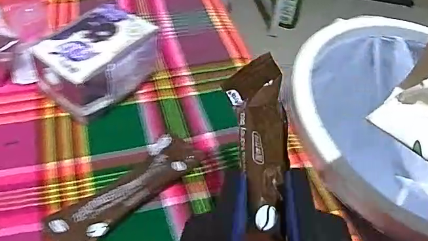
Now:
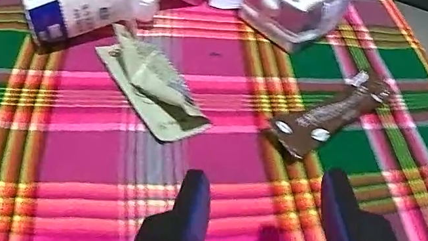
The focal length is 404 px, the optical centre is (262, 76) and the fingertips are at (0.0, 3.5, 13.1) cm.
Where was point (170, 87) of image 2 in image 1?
out of view
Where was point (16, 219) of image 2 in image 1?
out of view
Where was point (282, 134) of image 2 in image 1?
[55, 235]
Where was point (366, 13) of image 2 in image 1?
[195, 49]
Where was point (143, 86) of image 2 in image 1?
out of view
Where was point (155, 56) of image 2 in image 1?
out of view
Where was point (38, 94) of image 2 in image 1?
out of view
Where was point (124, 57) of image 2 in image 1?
out of view
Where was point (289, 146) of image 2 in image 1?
out of view
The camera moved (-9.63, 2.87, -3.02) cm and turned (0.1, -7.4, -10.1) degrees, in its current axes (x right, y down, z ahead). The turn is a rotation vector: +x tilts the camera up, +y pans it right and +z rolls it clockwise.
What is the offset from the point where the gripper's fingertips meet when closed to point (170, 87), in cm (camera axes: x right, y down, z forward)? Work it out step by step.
In image 1: out of view, so can't triangulate
Depth by eye ≈ 20.5 cm
Right of the camera = (x - centre x) · depth / focal length = (170 - 262) · 20.5 / 404 = -4.7 cm
Down from the camera = (y - centre y) · depth / focal length = (87 - 76) · 20.5 / 404 = 0.6 cm
From the fingertips = (right, down, depth) - fingertips = (-4.7, 0.6, 20.5) - (0.0, 3.5, 13.1) = (-4.7, -2.9, 7.4) cm
Between the fingers? no
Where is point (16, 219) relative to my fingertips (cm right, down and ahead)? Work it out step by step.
In image 1: out of view, so can't triangulate
Depth by eye ≈ 14.1 cm
Right of the camera ≈ -10.5 cm
Down from the camera ≈ 6.1 cm
From the fingertips = (right, down, depth) - fingertips = (-10.5, 6.1, 14.1) - (0.0, 3.5, 13.1) = (-10.5, 2.6, 1.0) cm
Between the fingers? no
